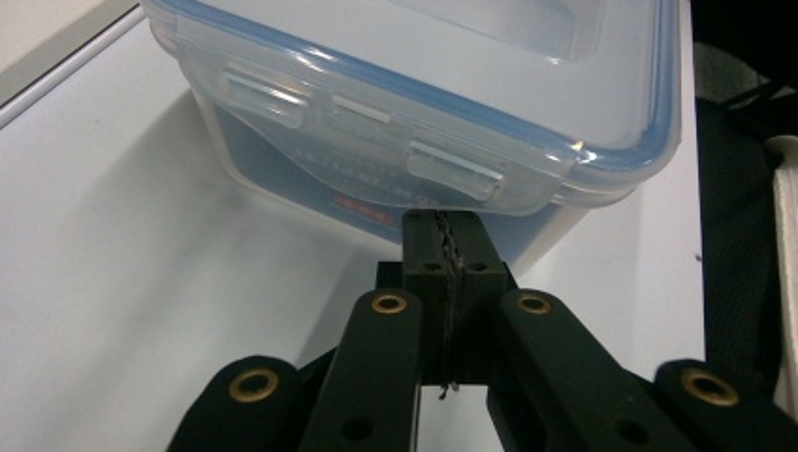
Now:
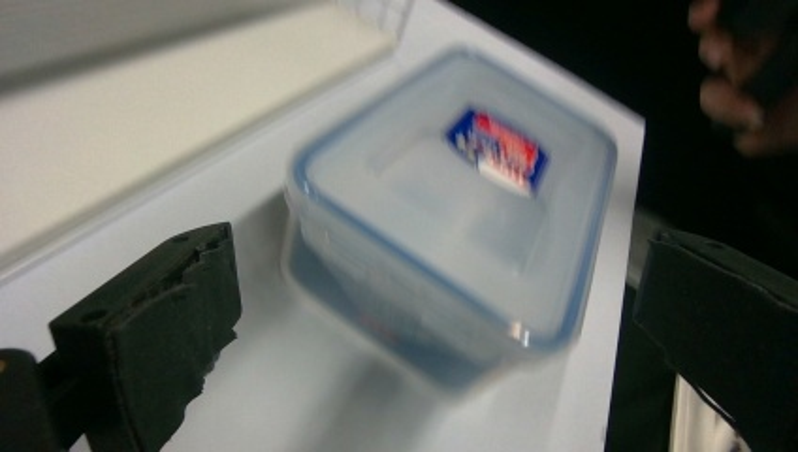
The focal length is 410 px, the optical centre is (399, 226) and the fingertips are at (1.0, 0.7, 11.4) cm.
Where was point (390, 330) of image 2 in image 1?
[380, 203]
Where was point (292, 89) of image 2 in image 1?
out of view
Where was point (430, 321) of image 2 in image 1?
[423, 163]
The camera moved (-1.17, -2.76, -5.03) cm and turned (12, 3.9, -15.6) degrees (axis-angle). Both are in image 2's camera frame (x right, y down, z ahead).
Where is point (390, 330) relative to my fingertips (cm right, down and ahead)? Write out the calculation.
Match in image 1: (380, 203)
Lens distortion: small
Corrected for the turn = (380, 203) rotated by (-12, -3.9, 15.6) degrees = (347, 280)
Shift in y = 280 - 330 = -50 px
Pixels from centre = 280 - 226 = 54 px
Depth = (focal length * move down - pixels from centre * move ahead) / shift = (410 * (-2.76) - 54 * (-5.03)) / (-50) = (-1131.6 - (-271.62)) / (-50) = -859.98 / (-50) = 17.2 cm
Right of the camera = (x - centre x) * depth / focal length = (390 - 399) * 17.2 / 410 = -0.4 cm
Down from the camera = (y - centre y) * depth / focal length = (330 - 226) * 17.2 / 410 = 4.4 cm
Offset = (right, down, depth) - fingertips = (-0.4, 4.4, 17.2) - (1.0, 0.7, 11.4) = (-1.4, 3.7, 5.8) cm
Would the fingertips close on that exact spot? no
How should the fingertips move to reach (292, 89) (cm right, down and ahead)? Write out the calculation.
Match in image 1: out of view, so can't triangulate
Depth by eye: about 27.0 cm
Right of the camera = (x - centre x) * depth / focal length = (292 - 399) * 27.0 / 410 = -7.0 cm
Down from the camera = (y - centre y) * depth / focal length = (89 - 226) * 27.0 / 410 = -9.0 cm
Offset = (right, down, depth) - fingertips = (-7.0, -9.0, 27.0) - (1.0, 0.7, 11.4) = (-8.0, -9.7, 15.6) cm
Would the fingertips close on that exact spot? no
